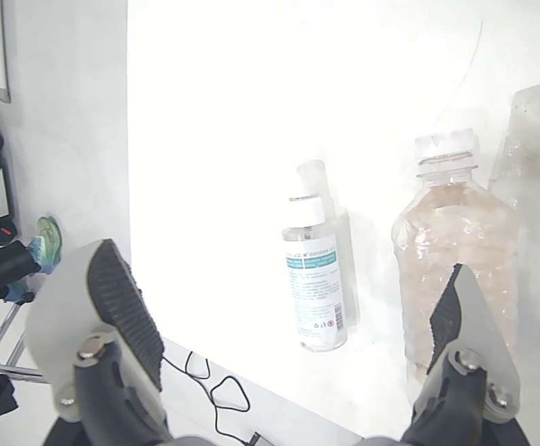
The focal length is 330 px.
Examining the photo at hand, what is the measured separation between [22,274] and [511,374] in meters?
1.768

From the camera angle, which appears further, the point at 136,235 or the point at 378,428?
the point at 136,235

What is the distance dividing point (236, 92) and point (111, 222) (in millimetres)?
1218

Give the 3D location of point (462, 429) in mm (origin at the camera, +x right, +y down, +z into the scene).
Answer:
(43, 46, 65)

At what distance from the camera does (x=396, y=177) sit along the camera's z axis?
22.0 centimetres

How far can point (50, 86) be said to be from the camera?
1.313 m

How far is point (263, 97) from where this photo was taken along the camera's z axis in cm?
25.5

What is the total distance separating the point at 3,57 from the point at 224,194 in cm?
170.3

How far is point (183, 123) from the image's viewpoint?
29.6 centimetres

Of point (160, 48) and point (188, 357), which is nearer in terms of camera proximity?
point (160, 48)

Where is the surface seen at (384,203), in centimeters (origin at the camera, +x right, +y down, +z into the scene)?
(8.1, -1.4, 22.8)

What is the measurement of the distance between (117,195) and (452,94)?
1.277 m

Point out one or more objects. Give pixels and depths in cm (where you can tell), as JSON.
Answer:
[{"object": "spray bottle", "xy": [315, 272], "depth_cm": 22.8}, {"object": "clear plastic bottle", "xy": [458, 229]}]

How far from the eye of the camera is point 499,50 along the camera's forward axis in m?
0.178

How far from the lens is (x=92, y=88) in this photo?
3.967 ft

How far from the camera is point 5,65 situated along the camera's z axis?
1.430 m

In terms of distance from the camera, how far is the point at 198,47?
0.895 ft

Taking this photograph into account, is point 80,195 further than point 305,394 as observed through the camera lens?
Yes
